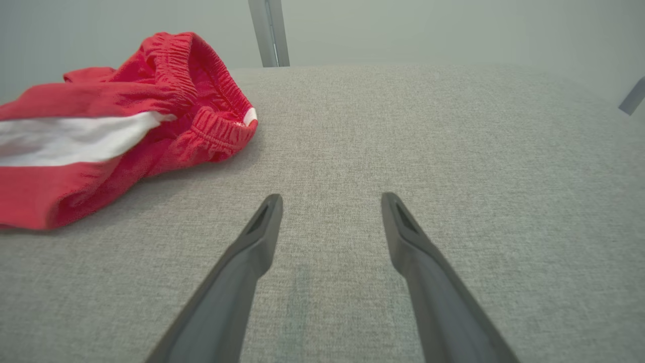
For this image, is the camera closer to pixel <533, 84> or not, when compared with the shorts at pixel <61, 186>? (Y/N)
N.

